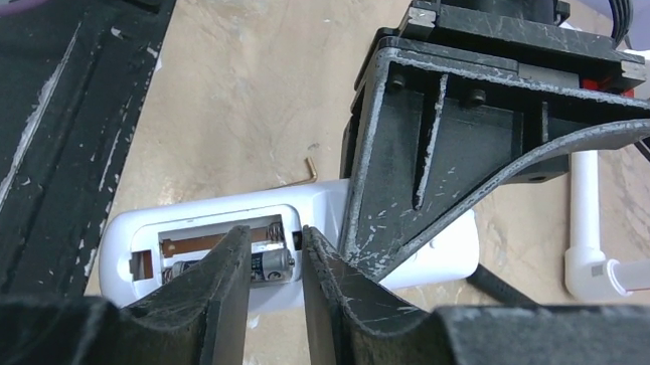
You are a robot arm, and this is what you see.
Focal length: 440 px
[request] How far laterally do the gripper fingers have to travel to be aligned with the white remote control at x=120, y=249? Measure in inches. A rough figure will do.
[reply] 2 left
